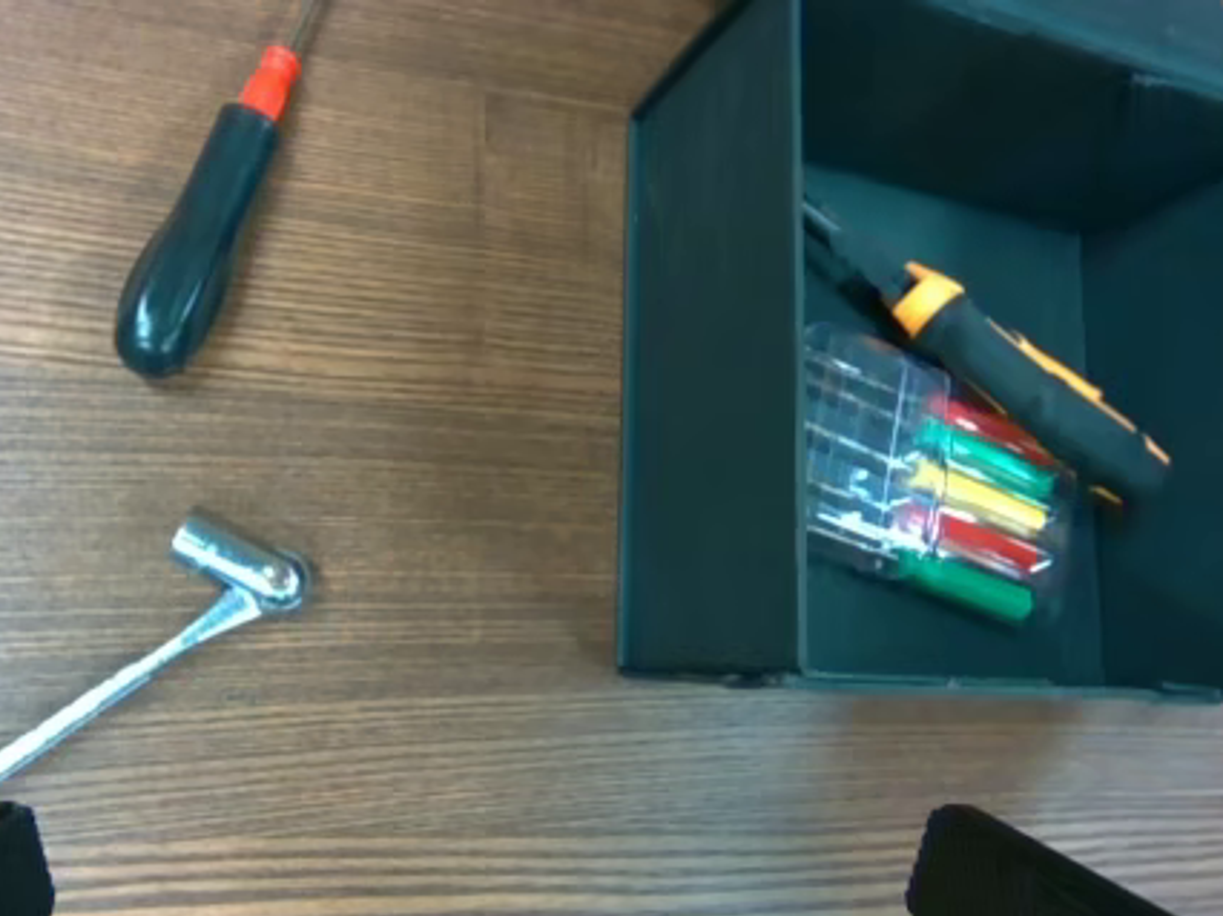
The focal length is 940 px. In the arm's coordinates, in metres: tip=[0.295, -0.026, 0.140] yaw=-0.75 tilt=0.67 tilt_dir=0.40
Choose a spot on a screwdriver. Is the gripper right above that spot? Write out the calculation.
Screwdriver: at (182, 274)
Where the gripper would land: (299, 730)
Error right in the image ≈ -0.036 m
Error up in the image ≈ 0.112 m
Image right, in the arm's axes = (cos(yaw), sin(yaw)) = (cos(-0.75), sin(-0.75)) = (0.732, -0.682)
Image up, in the arm's axes = (-sin(yaw), cos(yaw)) = (0.682, 0.732)
Move = error right × image right + error up × image up = -0.036 × (0.732, -0.682) + 0.112 × (0.682, 0.732) = (0.050, 0.107) m
Target = tip + move = (0.295, -0.026) + (0.050, 0.107) = (0.345, 0.081) m
Distance to move = √(0.050² + 0.107²) = 0.118 m
Lined up (within 0.02 m)? 0.118 ≥ 0.02, so no
